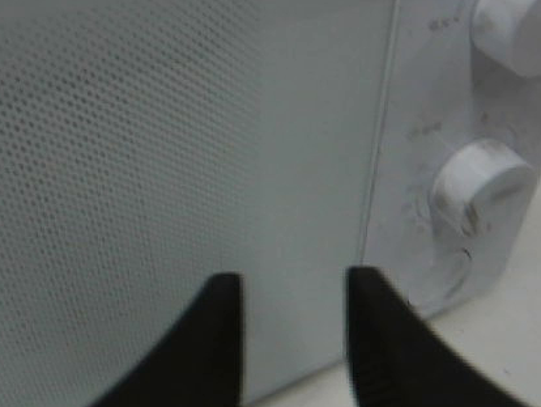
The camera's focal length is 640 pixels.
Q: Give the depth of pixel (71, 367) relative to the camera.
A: 8.7 inches, roughly.
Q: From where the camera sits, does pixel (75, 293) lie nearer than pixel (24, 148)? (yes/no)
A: no
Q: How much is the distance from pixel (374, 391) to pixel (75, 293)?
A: ~4.8 inches
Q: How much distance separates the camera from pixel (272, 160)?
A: 7.8 inches.
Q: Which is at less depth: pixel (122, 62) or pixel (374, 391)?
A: Pixel (374, 391) is the nearer one.
